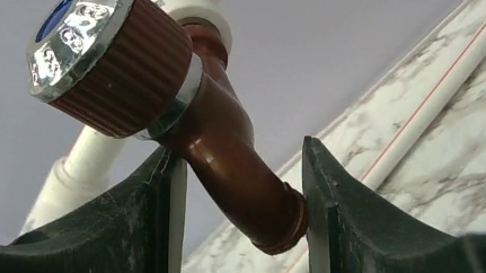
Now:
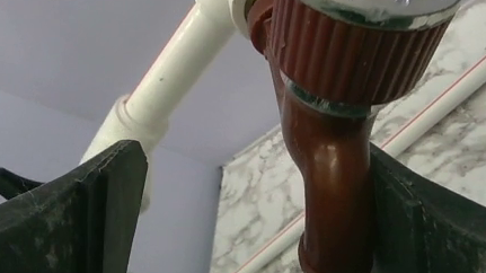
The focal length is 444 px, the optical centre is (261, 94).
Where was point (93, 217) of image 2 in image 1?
on the gripper
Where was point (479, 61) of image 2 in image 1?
[389, 136]
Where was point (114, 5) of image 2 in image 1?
[50, 121]
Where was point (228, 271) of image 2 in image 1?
out of view
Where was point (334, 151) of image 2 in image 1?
moved
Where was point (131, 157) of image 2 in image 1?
on the gripper
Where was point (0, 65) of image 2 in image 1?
out of view
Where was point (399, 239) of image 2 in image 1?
on the gripper
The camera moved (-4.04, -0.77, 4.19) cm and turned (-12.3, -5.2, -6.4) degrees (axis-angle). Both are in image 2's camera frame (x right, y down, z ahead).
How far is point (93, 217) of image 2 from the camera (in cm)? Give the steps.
In image 1: it moves with the camera, so can't triangulate
Depth by eye ≈ 10.6 cm
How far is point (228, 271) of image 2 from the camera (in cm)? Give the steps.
In image 1: out of view, so can't triangulate
Depth by eye ≈ 83.2 cm
